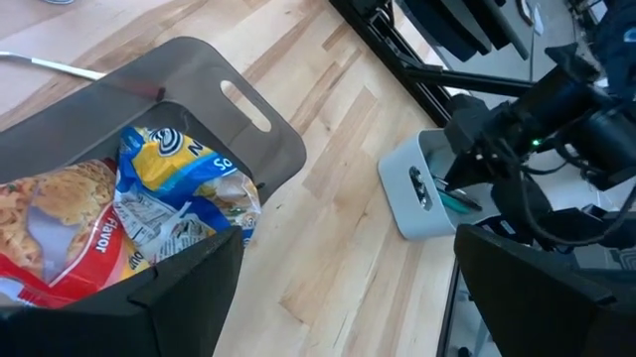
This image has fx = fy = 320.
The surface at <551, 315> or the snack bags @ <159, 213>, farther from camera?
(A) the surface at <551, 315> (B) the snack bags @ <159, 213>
B
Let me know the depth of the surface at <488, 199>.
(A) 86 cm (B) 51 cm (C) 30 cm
B
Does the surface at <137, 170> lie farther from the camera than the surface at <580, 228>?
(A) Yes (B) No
B
